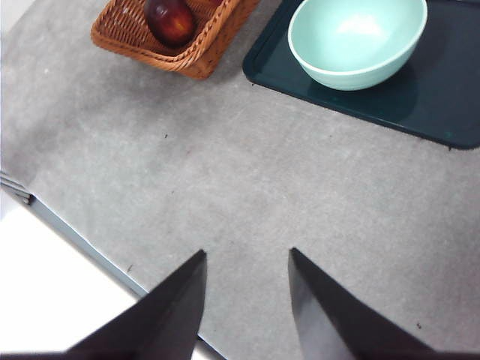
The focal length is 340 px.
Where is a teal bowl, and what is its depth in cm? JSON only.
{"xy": [350, 44], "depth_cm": 36.6}
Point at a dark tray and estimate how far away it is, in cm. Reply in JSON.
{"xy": [429, 101], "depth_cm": 31.2}
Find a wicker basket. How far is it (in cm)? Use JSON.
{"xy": [121, 31], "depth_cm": 46.7}
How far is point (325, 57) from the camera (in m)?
0.362
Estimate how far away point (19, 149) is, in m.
0.504
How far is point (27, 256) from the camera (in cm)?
41.6
